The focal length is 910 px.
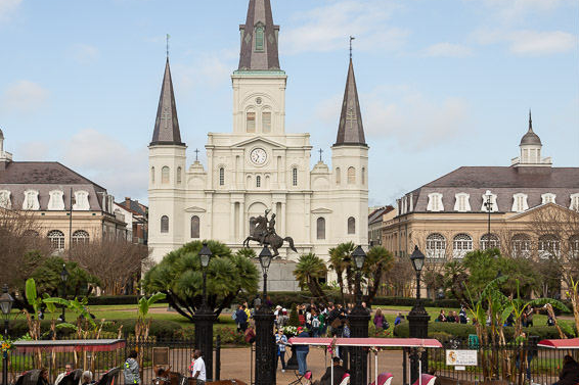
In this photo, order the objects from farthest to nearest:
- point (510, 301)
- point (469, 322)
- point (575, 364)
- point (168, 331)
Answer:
1. point (469, 322)
2. point (168, 331)
3. point (510, 301)
4. point (575, 364)

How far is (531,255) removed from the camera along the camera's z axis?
6732 cm

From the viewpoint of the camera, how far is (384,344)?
609 inches

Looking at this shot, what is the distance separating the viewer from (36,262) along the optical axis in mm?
47090

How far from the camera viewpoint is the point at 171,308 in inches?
2086

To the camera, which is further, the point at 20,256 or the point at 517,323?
the point at 20,256

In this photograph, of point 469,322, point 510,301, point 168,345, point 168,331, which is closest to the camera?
point 168,345

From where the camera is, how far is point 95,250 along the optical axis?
7289cm

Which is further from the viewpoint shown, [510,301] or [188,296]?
[188,296]

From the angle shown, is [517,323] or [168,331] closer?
[517,323]

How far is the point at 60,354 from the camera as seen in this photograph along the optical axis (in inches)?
958

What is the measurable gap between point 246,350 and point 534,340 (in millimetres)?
14496

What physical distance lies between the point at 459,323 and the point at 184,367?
14.7m

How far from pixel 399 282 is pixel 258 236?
15726 mm

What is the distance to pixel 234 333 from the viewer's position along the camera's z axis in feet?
113

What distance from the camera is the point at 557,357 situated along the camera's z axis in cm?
2550

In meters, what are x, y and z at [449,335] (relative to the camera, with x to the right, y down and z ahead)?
(5.78, 5.17, 33.41)

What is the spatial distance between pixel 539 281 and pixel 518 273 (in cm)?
853

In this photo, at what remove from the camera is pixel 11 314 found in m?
42.0

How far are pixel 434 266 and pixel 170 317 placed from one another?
4029 cm

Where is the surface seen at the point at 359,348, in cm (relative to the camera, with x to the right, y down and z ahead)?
(156, 350, 2062)

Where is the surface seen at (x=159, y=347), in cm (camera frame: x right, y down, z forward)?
(-324, 385, 2258)

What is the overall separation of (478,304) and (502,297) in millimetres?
2902
